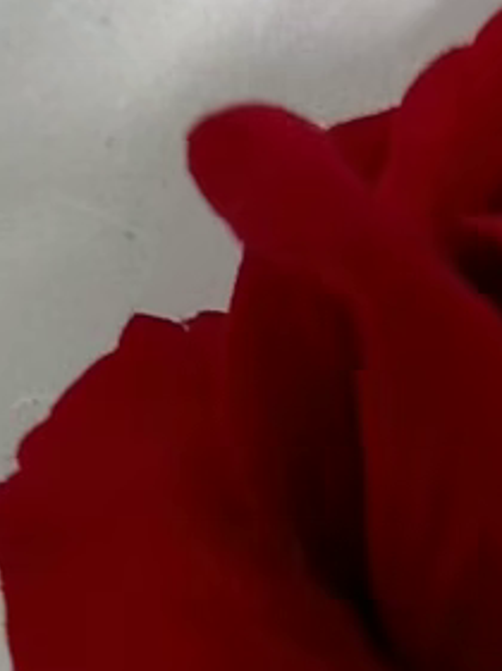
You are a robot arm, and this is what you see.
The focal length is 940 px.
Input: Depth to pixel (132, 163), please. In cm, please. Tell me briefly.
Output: Pixel (132, 163) lies at roughly 8.4 centimetres from the camera.
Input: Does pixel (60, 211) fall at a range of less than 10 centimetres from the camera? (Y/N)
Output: Y
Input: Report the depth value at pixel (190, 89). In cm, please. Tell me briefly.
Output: In this image, the depth of pixel (190, 89) is roughly 8.3 centimetres.
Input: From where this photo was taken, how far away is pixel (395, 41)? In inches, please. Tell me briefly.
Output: The depth of pixel (395, 41) is 3.2 inches.
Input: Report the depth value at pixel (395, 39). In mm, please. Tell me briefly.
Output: The distance from the camera to pixel (395, 39) is 81 millimetres.
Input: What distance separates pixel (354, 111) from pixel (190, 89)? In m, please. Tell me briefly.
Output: The distance separating pixel (354, 111) and pixel (190, 89) is roughly 0.014 metres.
